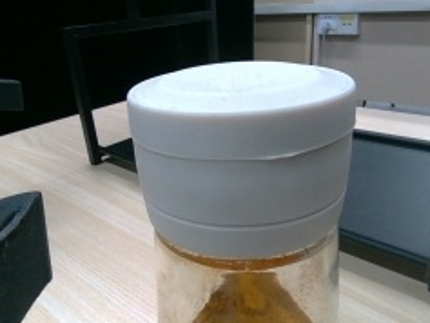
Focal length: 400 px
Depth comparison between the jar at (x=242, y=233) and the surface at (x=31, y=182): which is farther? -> The surface at (x=31, y=182).
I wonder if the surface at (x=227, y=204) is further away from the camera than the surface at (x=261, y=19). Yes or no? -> No.
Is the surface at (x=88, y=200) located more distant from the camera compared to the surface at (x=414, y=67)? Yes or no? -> No.
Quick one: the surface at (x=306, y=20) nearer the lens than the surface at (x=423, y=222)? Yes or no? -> No.
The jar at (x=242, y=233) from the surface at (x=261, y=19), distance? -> Approximately 1.936 m.
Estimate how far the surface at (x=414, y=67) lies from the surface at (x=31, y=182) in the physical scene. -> Approximately 1.596 m.
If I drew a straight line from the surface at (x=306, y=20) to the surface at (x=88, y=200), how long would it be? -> Approximately 1.632 m.
